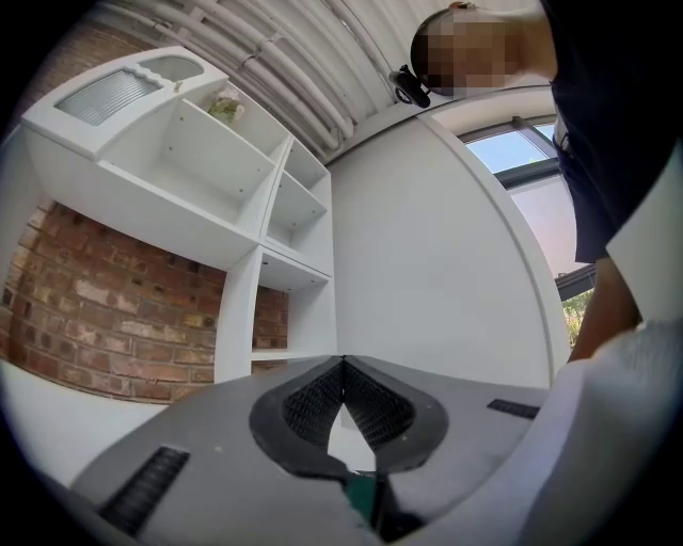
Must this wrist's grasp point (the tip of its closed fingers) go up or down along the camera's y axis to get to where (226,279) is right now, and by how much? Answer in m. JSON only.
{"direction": "up", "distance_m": 0.028}

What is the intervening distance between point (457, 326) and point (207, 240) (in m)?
0.91

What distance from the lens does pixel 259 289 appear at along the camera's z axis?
657mm

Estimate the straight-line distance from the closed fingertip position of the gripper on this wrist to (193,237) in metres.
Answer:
0.45

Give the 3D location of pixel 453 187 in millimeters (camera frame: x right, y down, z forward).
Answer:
(631, -485, 749)

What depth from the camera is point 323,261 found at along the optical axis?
62.4cm

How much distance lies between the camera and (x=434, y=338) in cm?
61.2

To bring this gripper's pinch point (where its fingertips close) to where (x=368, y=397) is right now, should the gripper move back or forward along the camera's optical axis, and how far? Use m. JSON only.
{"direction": "back", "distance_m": 0.037}

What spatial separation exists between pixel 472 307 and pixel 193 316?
1.04 meters

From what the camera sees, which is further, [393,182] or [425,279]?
[393,182]

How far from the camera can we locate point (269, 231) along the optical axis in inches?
27.66

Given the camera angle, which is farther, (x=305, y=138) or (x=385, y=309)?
(x=305, y=138)

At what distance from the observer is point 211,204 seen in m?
0.49

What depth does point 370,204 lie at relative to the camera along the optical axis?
1057mm

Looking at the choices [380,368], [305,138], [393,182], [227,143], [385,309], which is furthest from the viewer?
[305,138]

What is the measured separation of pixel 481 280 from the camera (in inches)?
22.21

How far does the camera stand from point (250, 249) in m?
0.38

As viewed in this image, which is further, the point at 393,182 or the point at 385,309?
the point at 393,182

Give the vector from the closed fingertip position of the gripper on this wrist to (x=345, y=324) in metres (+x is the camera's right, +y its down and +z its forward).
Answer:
(0.010, 0.245, 0.776)

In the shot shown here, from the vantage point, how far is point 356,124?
132.7 cm

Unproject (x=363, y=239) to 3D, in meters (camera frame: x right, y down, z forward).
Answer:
(0.135, -0.207, 1.000)

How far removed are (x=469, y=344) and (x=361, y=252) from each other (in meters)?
0.74

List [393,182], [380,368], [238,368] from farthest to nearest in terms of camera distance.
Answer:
[393,182]
[238,368]
[380,368]

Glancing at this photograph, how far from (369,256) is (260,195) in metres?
0.66

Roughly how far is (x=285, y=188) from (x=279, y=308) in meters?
0.53

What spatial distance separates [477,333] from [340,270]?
79.6 centimetres

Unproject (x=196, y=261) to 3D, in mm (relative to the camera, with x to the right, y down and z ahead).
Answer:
(-516, -37, 460)
